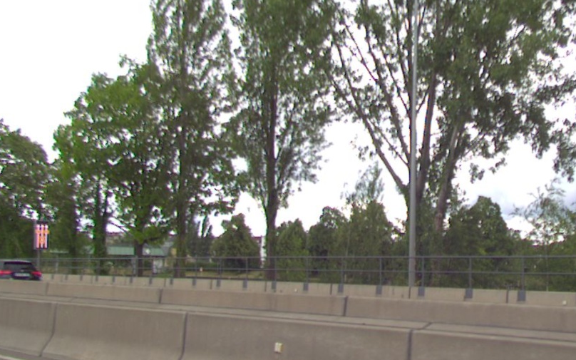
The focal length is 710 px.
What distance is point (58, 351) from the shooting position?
10.7m

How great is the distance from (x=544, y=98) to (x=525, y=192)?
6.49 m

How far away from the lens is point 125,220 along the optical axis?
138ft

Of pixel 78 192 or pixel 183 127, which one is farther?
pixel 78 192

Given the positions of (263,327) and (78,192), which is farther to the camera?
(78,192)

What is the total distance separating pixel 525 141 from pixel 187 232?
19.8 meters

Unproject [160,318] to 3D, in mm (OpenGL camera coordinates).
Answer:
(-1533, -1665, -9001)

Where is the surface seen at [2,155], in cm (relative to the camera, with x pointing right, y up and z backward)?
(-2165, 169, -5967)

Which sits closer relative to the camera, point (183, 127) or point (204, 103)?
point (204, 103)

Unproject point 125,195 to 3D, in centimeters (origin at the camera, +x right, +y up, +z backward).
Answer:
(-907, -94, -4254)

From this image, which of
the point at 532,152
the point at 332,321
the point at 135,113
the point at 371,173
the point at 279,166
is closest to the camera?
the point at 332,321

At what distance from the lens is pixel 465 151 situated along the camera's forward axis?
2541 centimetres

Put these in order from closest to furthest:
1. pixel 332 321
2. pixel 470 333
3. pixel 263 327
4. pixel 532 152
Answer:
1. pixel 470 333
2. pixel 332 321
3. pixel 263 327
4. pixel 532 152

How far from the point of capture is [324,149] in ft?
111

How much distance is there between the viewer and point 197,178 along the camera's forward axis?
39094mm

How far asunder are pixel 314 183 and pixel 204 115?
11901 millimetres

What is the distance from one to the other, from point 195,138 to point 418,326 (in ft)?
126

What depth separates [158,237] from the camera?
42.3 meters

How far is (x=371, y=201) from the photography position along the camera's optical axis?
34512 mm

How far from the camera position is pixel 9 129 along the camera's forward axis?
62.4 metres

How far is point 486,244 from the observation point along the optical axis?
1284 inches

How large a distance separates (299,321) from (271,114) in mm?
26852

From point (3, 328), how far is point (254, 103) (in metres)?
23.2
